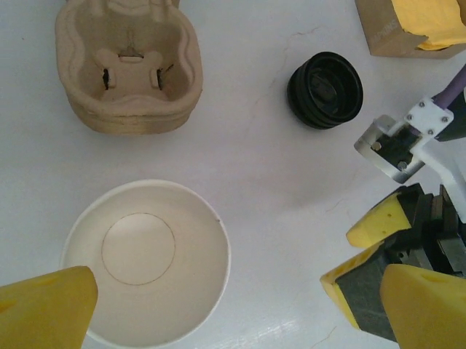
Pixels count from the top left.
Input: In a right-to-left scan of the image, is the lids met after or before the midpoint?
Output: before
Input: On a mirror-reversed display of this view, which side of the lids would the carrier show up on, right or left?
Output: right
